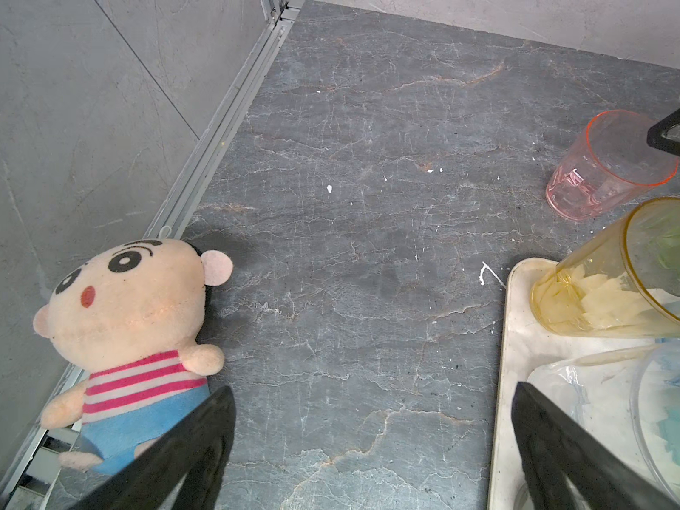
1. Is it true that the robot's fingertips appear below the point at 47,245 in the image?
yes
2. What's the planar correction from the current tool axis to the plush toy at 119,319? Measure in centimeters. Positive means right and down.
(-19.1, 5.5)
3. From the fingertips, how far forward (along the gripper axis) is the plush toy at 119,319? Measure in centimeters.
10.4
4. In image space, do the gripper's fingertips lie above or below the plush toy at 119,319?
below
